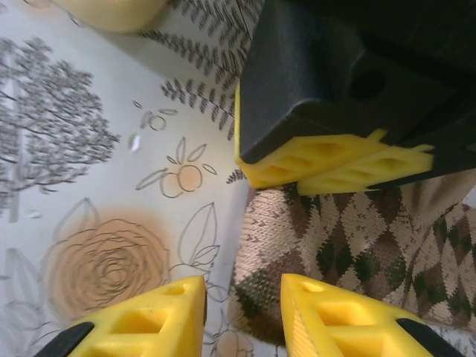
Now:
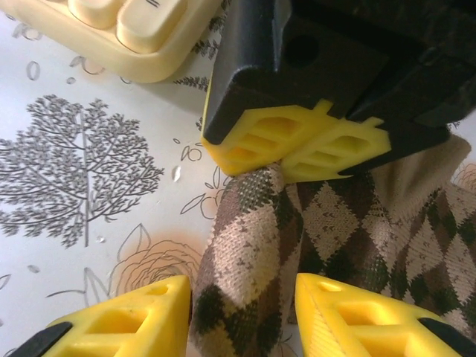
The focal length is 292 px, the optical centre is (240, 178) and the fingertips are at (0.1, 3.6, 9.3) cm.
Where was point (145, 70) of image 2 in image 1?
[109, 15]
